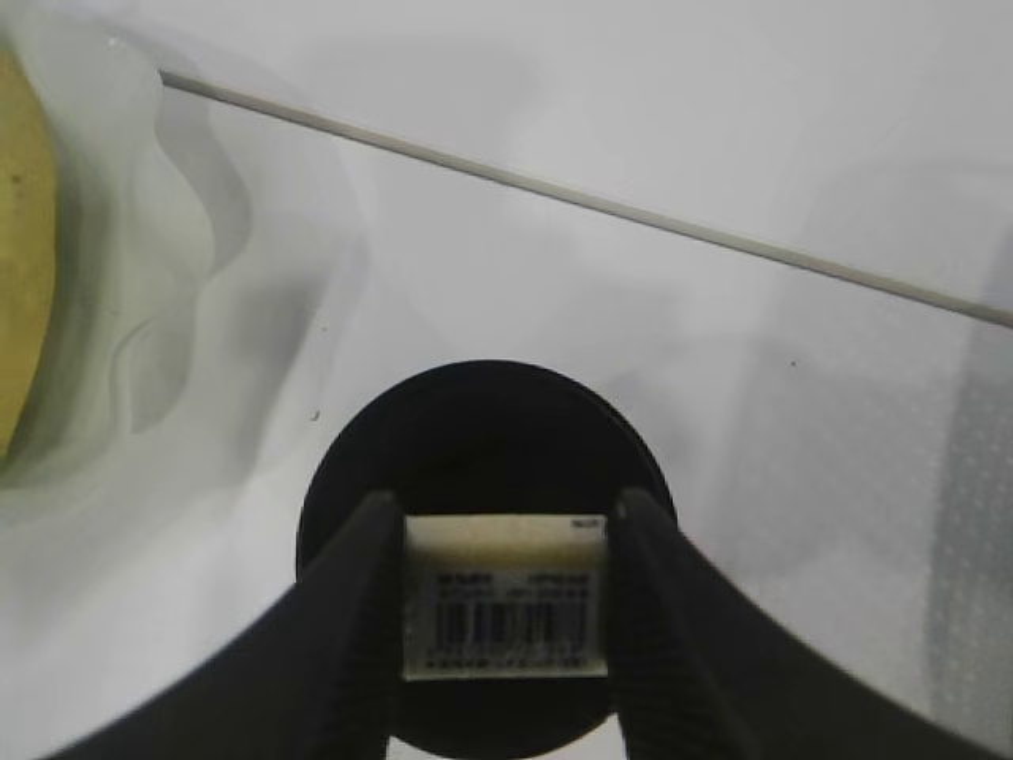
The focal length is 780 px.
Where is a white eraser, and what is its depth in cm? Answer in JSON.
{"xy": [508, 597], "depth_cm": 11.0}
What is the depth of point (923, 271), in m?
0.293
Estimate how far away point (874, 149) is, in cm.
30.8
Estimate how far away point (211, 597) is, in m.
0.264
